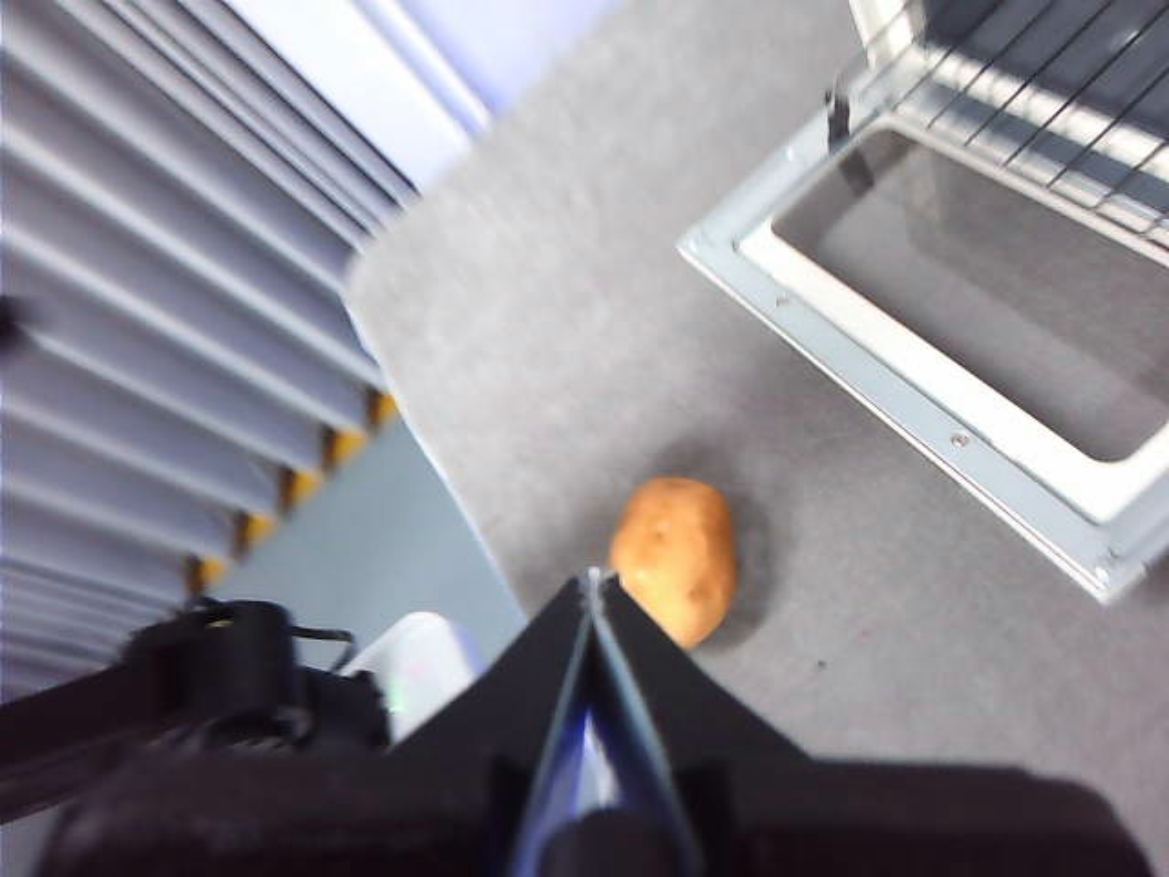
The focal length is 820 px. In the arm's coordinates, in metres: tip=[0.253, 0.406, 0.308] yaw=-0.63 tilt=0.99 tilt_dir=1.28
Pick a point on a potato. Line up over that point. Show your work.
Potato: at (671, 552)
Where the gripper would land: (891, 806)
Offset right in the picture ≈ -0.075 m
Offset up in the picture ≈ 0.109 m
Picture right, in the arm's axes = (cos(yaw), sin(yaw)) = (cos(-0.63), sin(-0.63)) = (0.808, -0.589)
Picture up, in the arm's axes = (-sin(yaw), cos(yaw)) = (0.589, 0.808)
Move = offset right × picture right + offset up × picture up = -0.075 × (0.808, -0.589) + 0.109 × (0.589, 0.808) = (0.004, 0.132) m
New position = tip + move = (0.253, 0.406) + (0.004, 0.132) = (0.257, 0.538) m
Distance to move = √(0.004² + 0.132²) = 0.132 m
Lined up before the move (within 0.02 m)? 0.132 ≥ 0.02, so no
